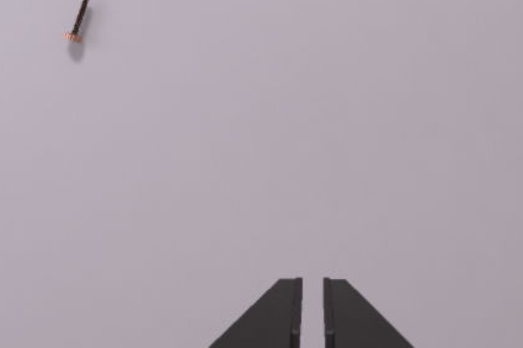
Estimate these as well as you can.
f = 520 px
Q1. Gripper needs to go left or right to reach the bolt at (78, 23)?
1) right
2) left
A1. 2

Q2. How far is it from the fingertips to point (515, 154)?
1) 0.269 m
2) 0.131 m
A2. 2

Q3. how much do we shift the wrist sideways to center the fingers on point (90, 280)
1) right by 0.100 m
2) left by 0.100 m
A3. 2

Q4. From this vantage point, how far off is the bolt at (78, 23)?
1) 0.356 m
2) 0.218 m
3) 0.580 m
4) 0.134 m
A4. 2

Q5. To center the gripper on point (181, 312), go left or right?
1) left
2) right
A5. 1

